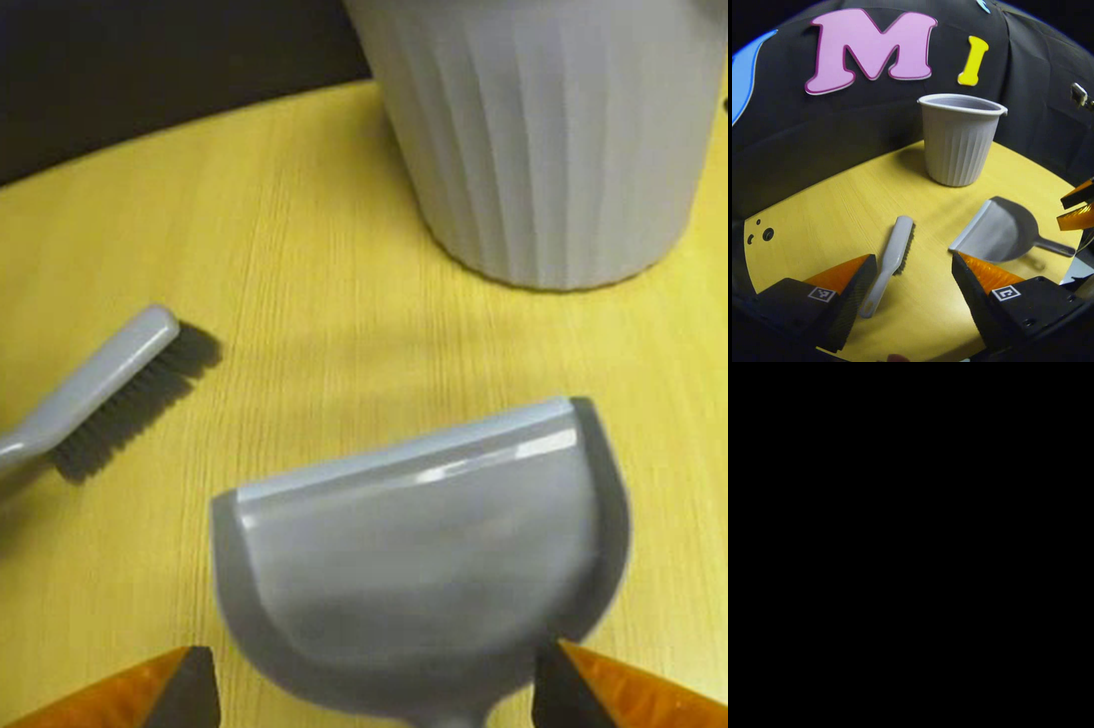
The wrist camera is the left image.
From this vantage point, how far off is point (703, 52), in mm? 237
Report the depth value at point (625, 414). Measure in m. 0.322
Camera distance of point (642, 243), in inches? 13.7
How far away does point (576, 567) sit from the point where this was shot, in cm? 27.6
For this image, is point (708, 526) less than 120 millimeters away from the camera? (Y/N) N
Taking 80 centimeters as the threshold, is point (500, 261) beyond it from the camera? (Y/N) N
